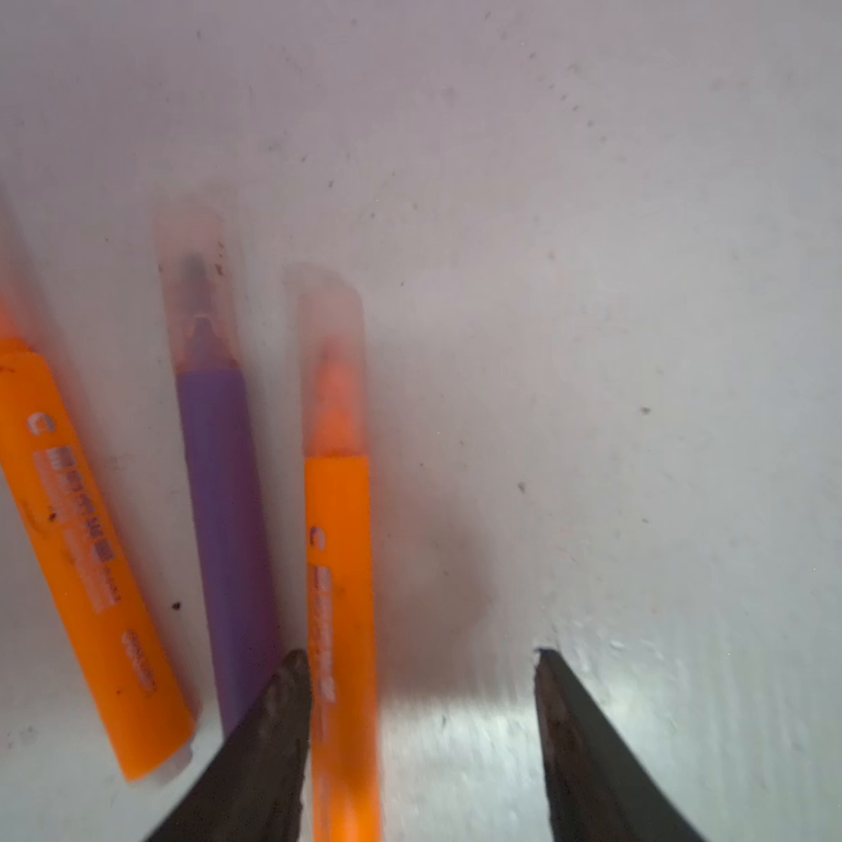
Query: Of two statements, 'the capped purple pen near (224, 546) is left of the centre' and 'the capped purple pen near (224, 546) is right of the centre', which is false, the first or the second?
Result: The second
Query: Where should a text box go to avoid covering the capped purple pen near (224, 546), right or left?
Result: Right
